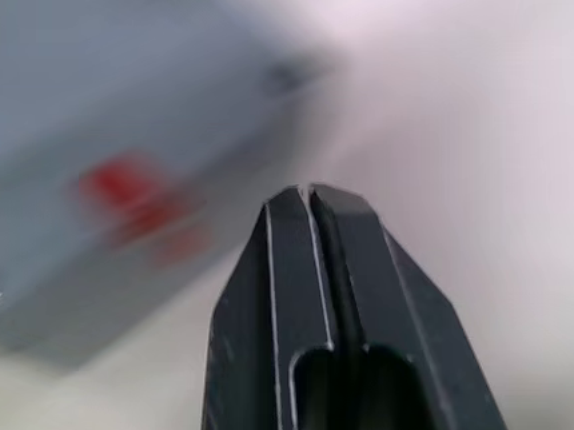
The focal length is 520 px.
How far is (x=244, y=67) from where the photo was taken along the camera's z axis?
9.4 cm

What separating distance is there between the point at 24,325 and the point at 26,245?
15mm

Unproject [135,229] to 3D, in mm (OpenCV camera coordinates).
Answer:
(-26, 2, 89)

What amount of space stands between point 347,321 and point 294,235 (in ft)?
0.056

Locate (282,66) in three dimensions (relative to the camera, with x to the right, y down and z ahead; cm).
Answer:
(-0.1, -2.6, 8.9)

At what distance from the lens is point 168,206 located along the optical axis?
0.300 feet

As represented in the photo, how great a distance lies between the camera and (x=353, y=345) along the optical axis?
0.063 meters

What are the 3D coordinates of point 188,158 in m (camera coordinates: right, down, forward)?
(-0.017, -0.010, 0.089)

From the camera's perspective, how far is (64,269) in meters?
0.083

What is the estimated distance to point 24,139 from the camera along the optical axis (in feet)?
0.284

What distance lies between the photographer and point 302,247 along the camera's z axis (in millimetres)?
74

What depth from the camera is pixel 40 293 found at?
0.083 m

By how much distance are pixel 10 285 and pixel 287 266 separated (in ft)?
0.146

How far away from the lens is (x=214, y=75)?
94 millimetres

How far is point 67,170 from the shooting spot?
0.282 ft

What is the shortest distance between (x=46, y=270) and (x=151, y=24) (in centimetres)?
5.0

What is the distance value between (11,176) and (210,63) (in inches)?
1.59
